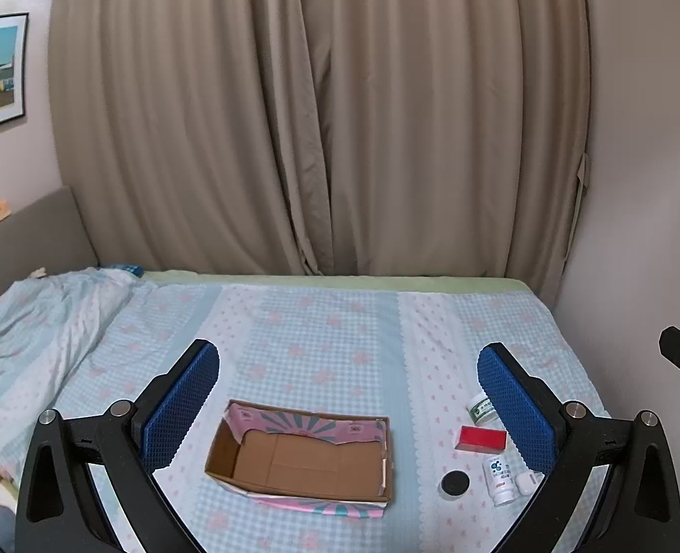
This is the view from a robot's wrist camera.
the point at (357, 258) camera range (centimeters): 112.0
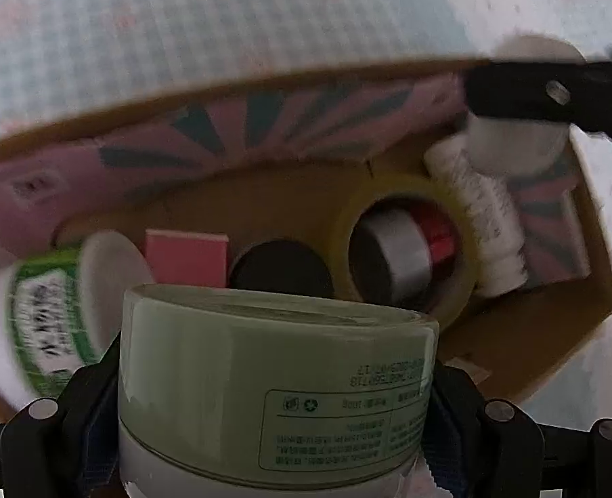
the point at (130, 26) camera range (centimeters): 22.7
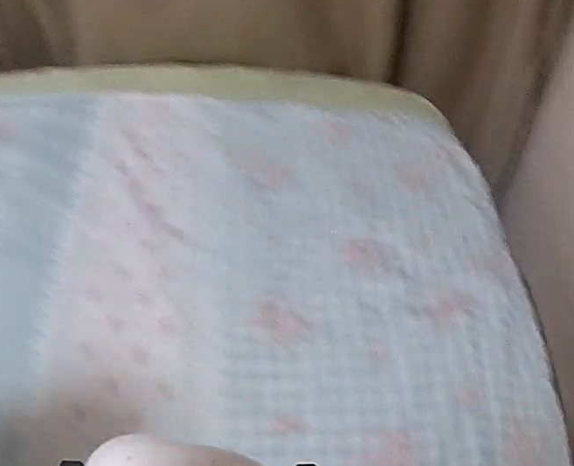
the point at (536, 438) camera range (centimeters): 44.0
